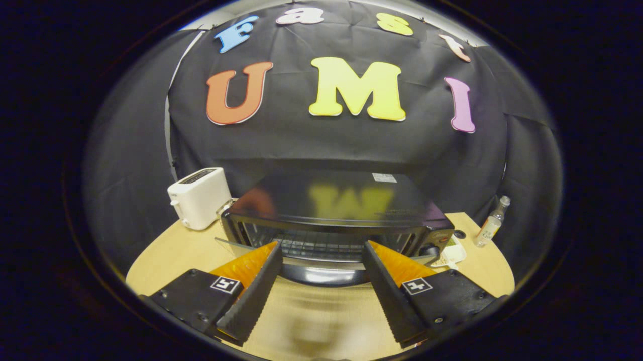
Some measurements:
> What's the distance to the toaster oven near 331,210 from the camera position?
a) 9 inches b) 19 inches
a
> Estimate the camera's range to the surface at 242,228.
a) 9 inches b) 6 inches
a
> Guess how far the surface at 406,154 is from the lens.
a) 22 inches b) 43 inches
a
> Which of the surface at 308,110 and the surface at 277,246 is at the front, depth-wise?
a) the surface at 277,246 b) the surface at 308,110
a
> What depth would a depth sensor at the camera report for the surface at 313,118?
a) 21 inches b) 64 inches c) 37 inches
a
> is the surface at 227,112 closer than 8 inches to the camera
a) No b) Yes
a
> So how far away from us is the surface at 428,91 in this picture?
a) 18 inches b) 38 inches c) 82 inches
a
